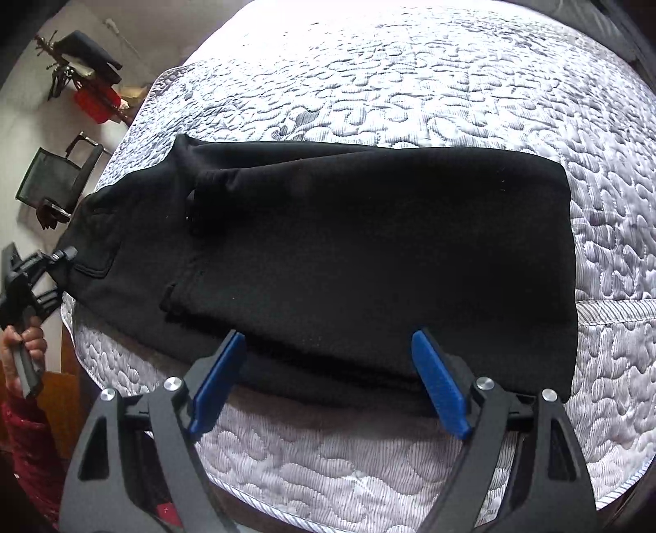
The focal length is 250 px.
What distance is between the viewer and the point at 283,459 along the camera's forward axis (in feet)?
0.41

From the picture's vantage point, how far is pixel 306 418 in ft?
0.43

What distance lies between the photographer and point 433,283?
0.13 meters

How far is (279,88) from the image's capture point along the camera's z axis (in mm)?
245

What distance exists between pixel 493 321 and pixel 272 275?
133 millimetres

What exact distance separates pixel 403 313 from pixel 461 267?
4.1cm

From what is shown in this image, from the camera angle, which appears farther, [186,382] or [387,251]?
[387,251]

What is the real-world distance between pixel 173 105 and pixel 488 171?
22.29 inches

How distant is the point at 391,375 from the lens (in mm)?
121

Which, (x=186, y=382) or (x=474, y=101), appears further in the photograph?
(x=474, y=101)

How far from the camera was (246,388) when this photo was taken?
0.14 metres

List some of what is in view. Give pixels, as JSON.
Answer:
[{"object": "black chair", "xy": [57, 181]}, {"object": "red sleeve", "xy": [28, 443]}]

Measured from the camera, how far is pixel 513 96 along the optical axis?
0.14 metres

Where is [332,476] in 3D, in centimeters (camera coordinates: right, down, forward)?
(0.1, 12.7, 11.5)

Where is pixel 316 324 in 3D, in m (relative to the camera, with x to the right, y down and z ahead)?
(-0.007, 0.030, 0.138)

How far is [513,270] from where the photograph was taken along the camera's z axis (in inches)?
4.40

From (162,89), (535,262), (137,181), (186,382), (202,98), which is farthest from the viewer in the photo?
(162,89)

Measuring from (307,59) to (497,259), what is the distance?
1.114ft
